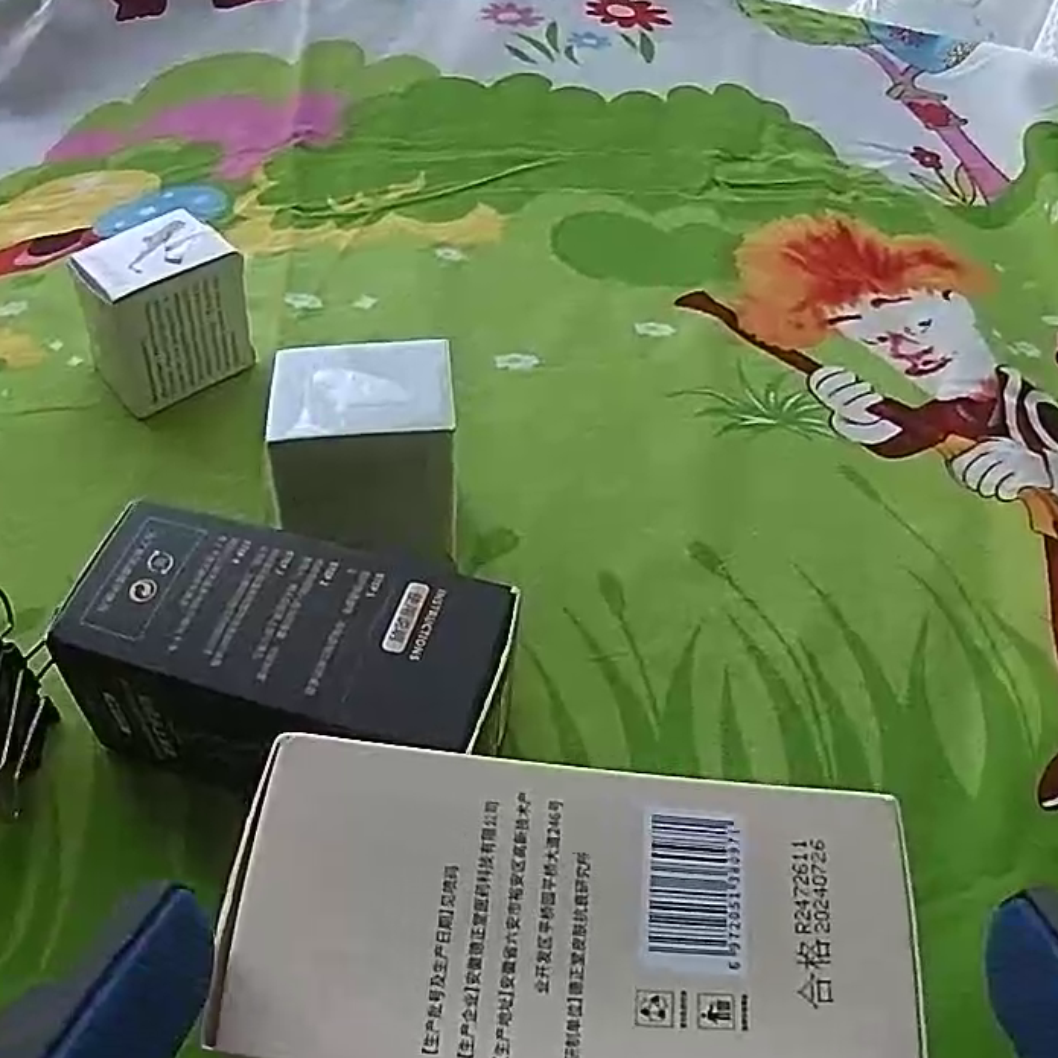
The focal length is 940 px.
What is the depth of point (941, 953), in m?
0.18
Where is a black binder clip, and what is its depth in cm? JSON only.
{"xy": [5, 690], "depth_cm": 16.4}
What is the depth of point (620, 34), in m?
0.42
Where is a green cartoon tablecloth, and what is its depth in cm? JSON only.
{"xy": [766, 553], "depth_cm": 24.2}
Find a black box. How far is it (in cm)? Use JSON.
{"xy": [294, 652], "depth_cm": 15.6}
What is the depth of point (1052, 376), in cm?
32.4
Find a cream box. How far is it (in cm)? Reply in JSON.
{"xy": [576, 941], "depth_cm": 12.0}
